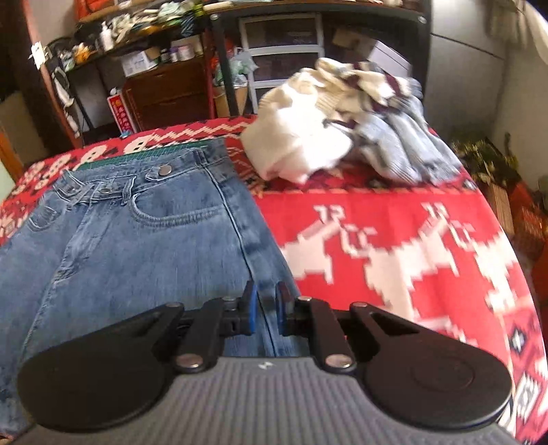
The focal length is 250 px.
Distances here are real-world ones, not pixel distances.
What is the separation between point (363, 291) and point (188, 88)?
56.01 inches

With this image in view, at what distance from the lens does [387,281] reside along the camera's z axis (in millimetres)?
179

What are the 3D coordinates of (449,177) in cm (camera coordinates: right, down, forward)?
(21.9, -5.6, 23.9)

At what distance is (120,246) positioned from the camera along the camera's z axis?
0.225 metres

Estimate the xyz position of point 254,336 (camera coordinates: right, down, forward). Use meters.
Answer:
(-0.006, 0.075, 0.159)

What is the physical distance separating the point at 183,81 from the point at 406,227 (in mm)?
1402

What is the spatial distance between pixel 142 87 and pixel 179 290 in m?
1.513

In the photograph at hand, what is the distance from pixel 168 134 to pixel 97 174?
146mm

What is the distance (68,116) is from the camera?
123.6 cm

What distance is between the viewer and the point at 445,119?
99.6 centimetres

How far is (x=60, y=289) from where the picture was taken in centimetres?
18.8

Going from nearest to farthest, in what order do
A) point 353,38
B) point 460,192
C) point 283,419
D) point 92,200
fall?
point 283,419 → point 460,192 → point 92,200 → point 353,38

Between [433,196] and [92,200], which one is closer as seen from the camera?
[433,196]

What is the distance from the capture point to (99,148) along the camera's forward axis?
0.445 meters

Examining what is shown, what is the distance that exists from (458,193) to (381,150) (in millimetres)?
108

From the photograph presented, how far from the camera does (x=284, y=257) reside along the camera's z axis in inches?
8.27

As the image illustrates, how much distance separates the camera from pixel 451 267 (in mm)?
173

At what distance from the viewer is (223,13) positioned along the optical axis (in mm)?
799

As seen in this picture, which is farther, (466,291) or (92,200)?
(92,200)

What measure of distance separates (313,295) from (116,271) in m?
0.176

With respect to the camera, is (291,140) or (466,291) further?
(291,140)

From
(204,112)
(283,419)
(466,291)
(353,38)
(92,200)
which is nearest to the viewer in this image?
(283,419)

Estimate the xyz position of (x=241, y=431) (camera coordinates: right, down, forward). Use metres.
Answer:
(-0.004, 0.037, 0.035)
